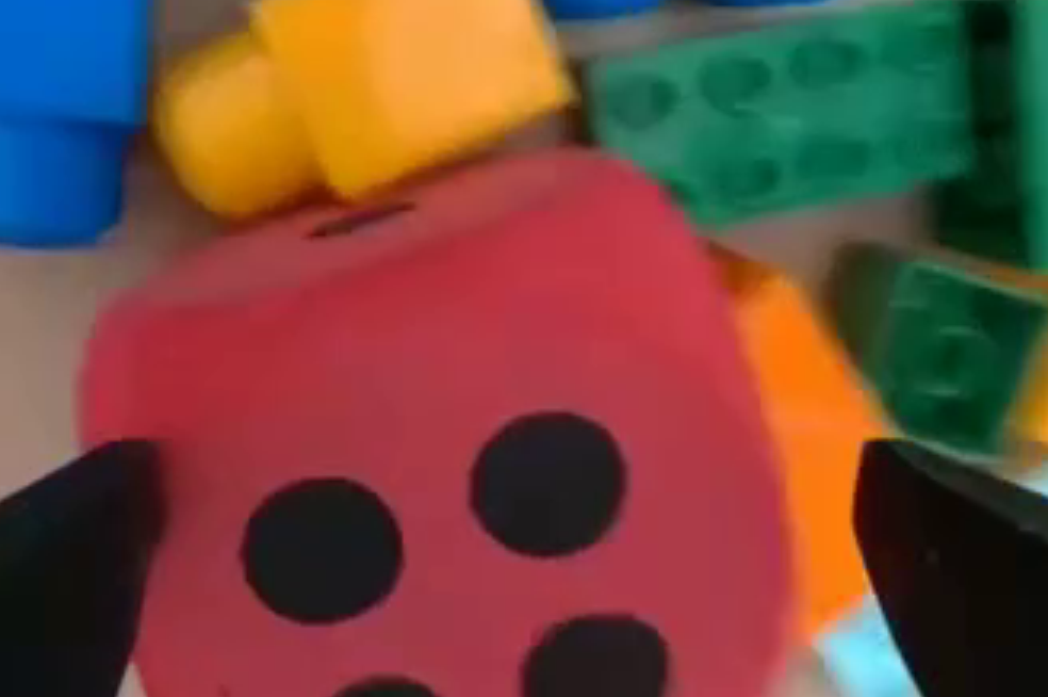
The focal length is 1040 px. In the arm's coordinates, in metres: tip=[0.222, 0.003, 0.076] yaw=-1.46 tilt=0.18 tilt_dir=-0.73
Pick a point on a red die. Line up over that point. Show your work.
Red die: at (452, 509)
Going straight down, the gripper lands at: (508, 487)
Error right in the image ≈ -0.006 m
Error up in the image ≈ -0.002 m
Image right, in the arm's axes = (cos(yaw), sin(yaw)) = (cos(-1.46), sin(-1.46)) = (0.111, -0.994)
Image up, in the arm's axes = (-sin(yaw), cos(yaw)) = (0.994, 0.111)
Move = error right · image right + error up · image up = -0.006 · (0.111, -0.994) + (-0.002) · (0.994, 0.111) = (-0.003, 0.006) m
Goal = tip + move = (0.222, 0.003) + (-0.003, 0.006) = (0.219, 0.009) m
Length of the move = √((-0.003)² + 0.006²) = 0.007 m
Already lined up (within 0.02 m)? 0.007 < 0.02, so yes
